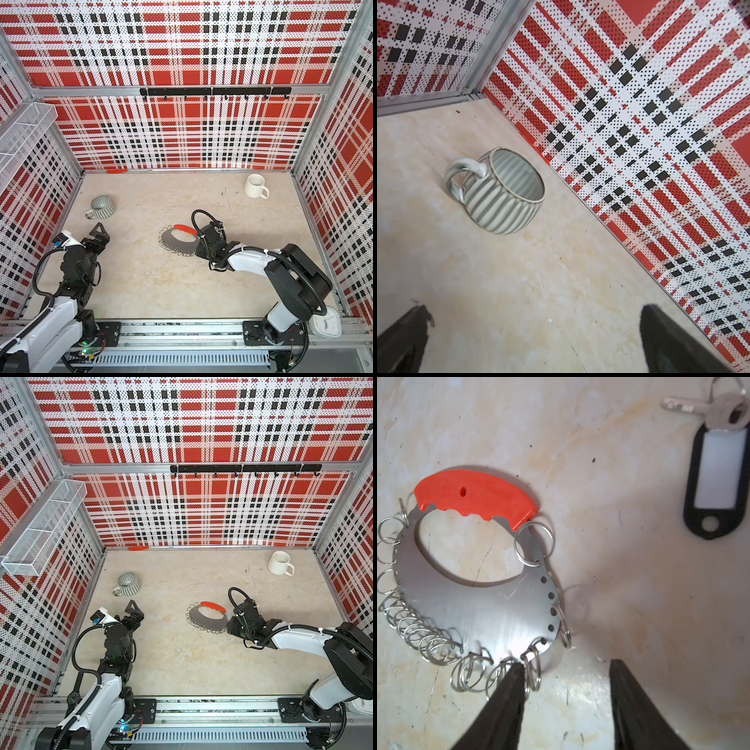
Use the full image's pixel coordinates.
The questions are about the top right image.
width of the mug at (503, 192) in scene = 9.9 centimetres
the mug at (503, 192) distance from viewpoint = 24.4 centimetres
